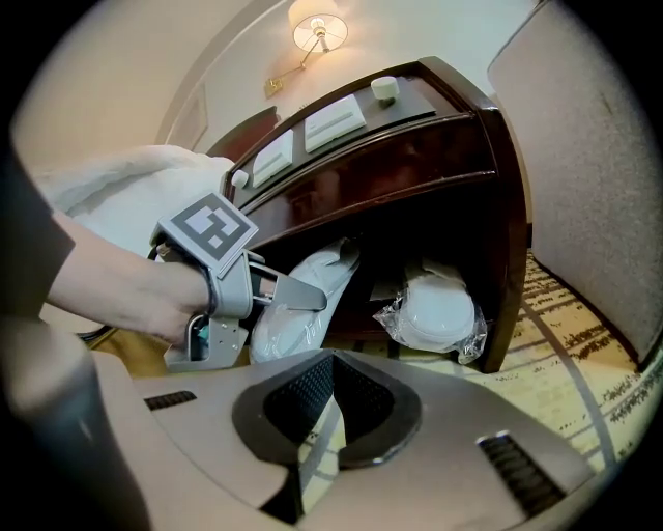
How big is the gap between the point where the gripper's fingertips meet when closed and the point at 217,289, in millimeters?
89

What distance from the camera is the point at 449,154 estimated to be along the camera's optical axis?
0.381 ft

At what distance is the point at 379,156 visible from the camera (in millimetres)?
145

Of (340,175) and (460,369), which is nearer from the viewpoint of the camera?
(340,175)

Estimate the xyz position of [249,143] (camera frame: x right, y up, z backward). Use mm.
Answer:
(-475, 723, -693)

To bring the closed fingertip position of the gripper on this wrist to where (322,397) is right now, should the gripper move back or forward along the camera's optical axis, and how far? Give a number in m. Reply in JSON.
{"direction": "back", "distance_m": 0.019}

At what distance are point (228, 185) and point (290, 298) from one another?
33.5 centimetres

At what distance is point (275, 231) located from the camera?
237 mm

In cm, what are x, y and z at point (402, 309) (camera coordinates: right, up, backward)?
(8.8, -5.0, -18.4)

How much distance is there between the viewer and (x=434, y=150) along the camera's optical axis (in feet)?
0.40

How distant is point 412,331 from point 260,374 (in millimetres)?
156

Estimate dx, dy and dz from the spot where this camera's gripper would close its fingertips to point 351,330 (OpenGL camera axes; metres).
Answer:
(0.040, -0.050, -0.147)

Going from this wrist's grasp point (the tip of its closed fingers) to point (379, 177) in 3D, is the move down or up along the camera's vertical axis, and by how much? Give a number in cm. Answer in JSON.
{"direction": "up", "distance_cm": 15.4}

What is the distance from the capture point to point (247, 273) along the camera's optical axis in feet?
0.41

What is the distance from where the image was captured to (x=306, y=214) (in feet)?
0.67

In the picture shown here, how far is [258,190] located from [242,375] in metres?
0.27

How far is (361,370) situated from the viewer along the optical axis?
7.6 cm

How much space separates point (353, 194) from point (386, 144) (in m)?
0.07

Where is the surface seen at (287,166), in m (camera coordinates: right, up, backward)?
(-0.067, 0.154, -0.205)

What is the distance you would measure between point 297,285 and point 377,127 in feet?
0.67

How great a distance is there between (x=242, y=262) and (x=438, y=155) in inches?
8.53

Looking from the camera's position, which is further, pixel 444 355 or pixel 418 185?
pixel 444 355

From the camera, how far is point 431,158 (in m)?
0.12

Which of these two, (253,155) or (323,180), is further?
(253,155)

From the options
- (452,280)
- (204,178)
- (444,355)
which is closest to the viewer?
(452,280)

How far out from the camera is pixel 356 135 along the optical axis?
0.15 m

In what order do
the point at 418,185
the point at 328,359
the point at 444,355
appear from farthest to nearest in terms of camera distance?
the point at 444,355
the point at 418,185
the point at 328,359
